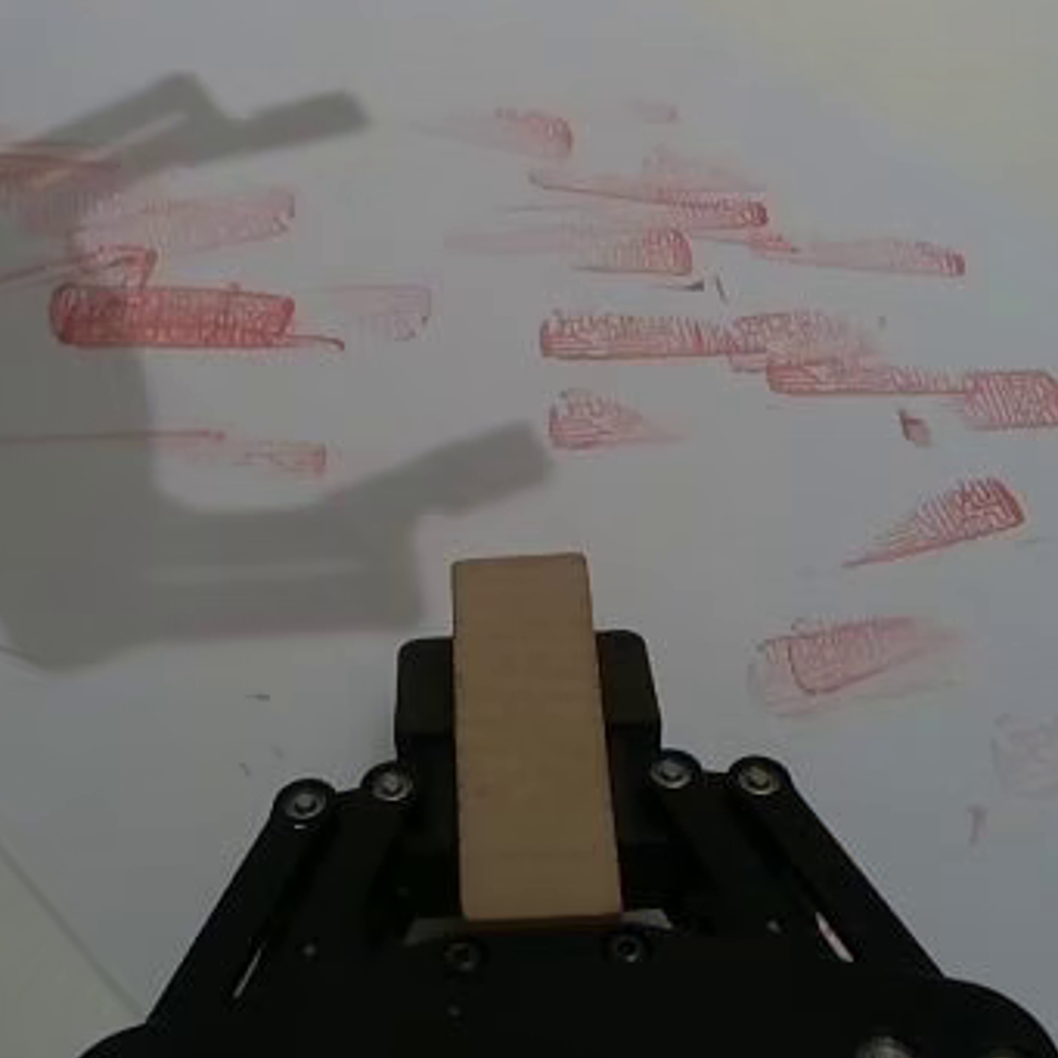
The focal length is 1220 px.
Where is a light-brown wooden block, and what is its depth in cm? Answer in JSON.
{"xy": [532, 736], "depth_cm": 13.9}
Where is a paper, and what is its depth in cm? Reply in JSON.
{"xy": [122, 367], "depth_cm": 21.1}
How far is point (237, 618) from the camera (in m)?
0.191
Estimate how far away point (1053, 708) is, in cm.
19.2
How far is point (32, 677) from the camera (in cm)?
18.6
